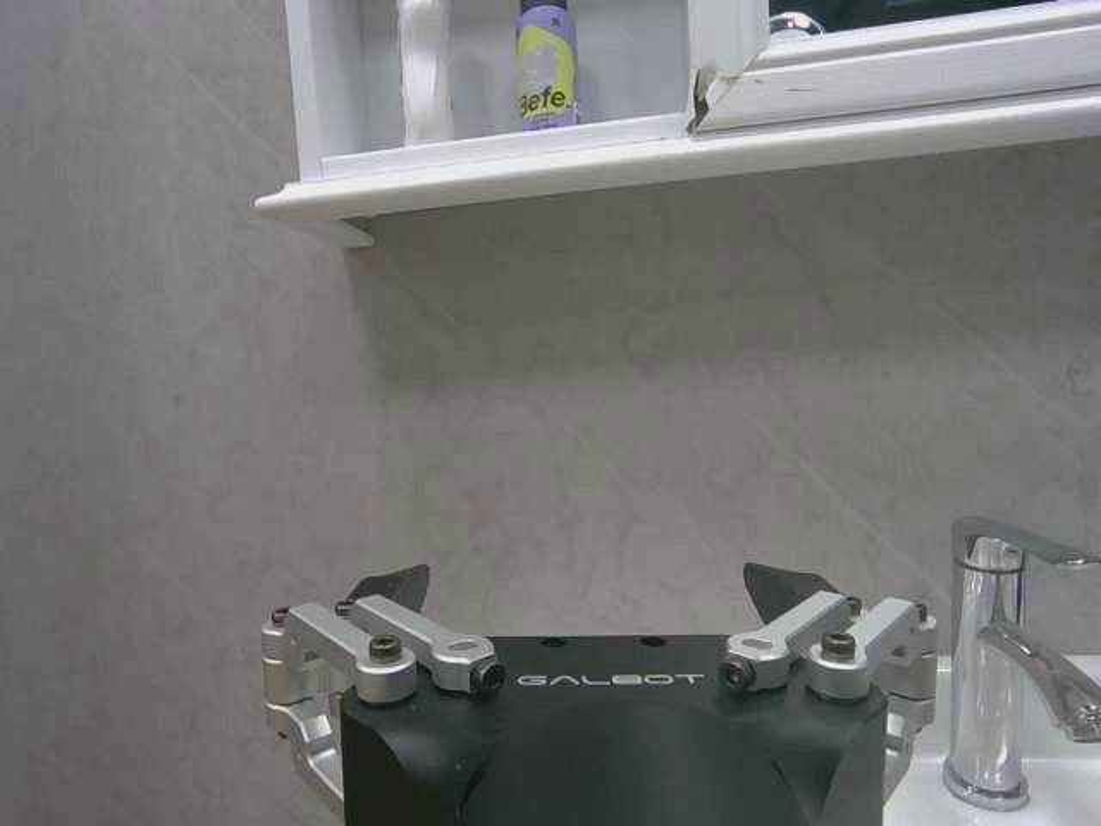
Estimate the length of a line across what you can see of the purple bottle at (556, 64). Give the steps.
Physical size ~ 4.1 cm
Endpoints: (520, 65), (577, 64)
Size in pixels = sqrt((577 - 520)**2 + (65 - 64)**2) = 57 px
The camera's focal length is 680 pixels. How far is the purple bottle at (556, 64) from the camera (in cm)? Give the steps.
Distance = focal length * physical size / size in pixels = 680 * 4.1 / 57 = 48.9 cm
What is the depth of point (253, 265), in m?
0.603
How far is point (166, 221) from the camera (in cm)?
61.4
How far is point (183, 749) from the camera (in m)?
0.648
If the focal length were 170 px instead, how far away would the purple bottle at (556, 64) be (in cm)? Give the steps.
Distance = focal length * physical size / size in pixels = 170 * 4.1 / 57 = 12.2 cm
